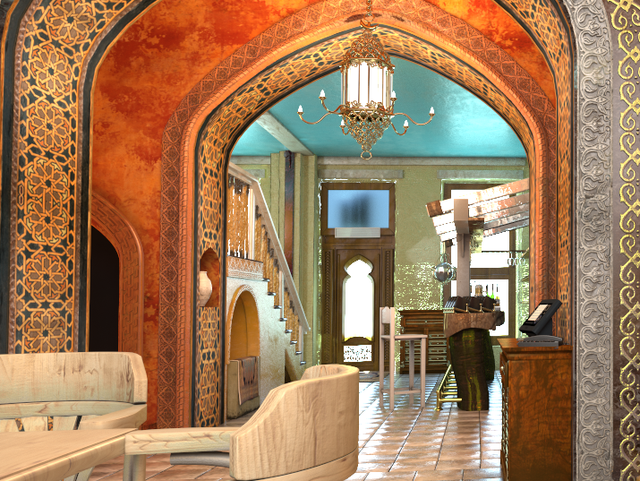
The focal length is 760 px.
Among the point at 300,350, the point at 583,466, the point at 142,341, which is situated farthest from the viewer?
the point at 300,350

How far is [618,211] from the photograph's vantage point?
4772 millimetres

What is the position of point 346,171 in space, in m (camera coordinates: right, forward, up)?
(0.54, 16.34, 1.41)

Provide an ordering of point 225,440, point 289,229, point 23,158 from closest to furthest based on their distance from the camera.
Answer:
1. point 225,440
2. point 23,158
3. point 289,229

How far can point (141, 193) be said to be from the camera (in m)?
8.81

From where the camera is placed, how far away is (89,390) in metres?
2.93

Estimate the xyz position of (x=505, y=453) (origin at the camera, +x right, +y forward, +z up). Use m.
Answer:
(1.34, 5.44, -1.57)

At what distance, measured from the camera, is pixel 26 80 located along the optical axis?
5.88 m

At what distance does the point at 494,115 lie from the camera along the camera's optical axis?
12.4 metres

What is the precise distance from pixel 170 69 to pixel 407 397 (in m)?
5.43

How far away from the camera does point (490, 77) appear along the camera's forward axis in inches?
322

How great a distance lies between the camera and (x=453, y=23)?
828 centimetres

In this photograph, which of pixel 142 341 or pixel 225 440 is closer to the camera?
pixel 225 440

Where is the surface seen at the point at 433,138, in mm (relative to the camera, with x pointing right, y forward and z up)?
(2014, 14273, 1898)

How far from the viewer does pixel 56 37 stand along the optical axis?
20.2 feet

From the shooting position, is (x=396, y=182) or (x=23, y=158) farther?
(x=396, y=182)

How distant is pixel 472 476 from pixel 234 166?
559 cm

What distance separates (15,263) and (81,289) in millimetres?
832

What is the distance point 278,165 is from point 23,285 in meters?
10.7

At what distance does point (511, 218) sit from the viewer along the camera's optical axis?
12.7 m

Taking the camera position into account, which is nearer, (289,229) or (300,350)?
(300,350)

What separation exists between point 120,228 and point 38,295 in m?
2.89

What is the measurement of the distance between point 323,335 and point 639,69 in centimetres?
1206
